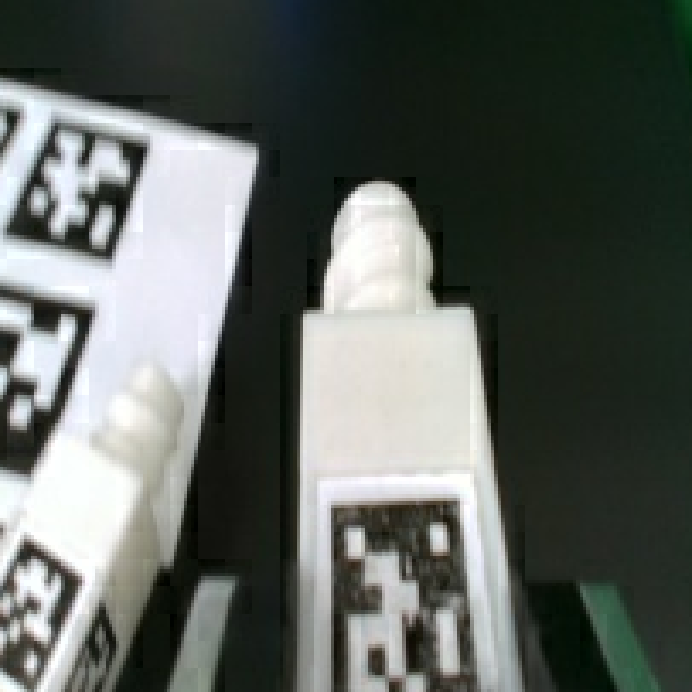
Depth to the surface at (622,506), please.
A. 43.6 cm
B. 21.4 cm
B

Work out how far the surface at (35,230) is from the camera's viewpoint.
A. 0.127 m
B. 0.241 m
B

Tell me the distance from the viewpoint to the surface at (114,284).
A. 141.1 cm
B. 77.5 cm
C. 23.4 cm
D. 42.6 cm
C

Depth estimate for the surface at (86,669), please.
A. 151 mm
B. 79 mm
A

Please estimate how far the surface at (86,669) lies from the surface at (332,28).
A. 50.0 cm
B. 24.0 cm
B

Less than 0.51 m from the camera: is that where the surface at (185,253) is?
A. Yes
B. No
A

